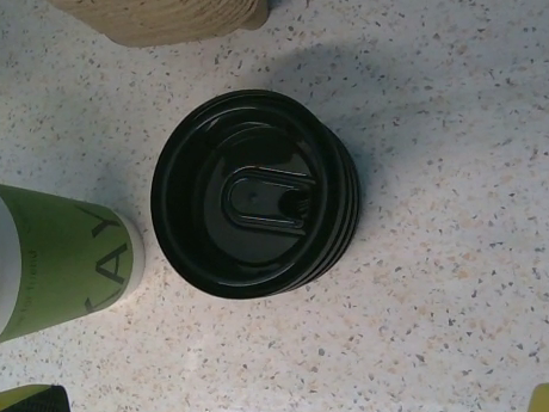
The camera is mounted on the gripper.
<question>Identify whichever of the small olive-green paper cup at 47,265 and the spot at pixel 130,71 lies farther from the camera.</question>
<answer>The spot at pixel 130,71.</answer>
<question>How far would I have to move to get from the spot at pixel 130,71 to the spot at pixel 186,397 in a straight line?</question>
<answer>Approx. 205mm.</answer>
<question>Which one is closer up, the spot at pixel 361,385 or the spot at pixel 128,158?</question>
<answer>The spot at pixel 361,385.</answer>
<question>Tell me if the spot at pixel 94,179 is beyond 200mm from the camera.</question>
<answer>Yes.</answer>
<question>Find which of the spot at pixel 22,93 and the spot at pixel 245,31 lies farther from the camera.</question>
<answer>The spot at pixel 22,93.</answer>
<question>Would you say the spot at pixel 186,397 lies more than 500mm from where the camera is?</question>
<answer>No.</answer>
